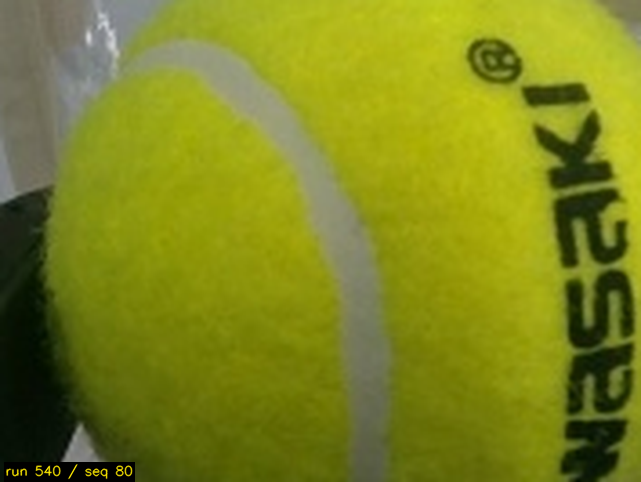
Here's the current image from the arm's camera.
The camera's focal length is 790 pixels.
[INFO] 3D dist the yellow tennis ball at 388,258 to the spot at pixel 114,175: 2.7cm
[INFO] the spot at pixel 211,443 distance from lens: 6.8cm
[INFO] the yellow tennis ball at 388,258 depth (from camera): 6.0cm
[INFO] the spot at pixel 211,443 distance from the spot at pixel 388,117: 3.1cm
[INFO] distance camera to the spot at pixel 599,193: 6.2cm
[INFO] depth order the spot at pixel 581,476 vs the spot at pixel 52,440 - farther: The spot at pixel 52,440
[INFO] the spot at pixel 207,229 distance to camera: 6.4cm
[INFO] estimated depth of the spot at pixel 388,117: 6.1cm
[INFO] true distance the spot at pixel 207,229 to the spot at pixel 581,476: 3.7cm
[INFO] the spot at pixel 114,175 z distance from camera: 7.1cm
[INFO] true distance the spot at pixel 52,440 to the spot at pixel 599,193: 6.4cm
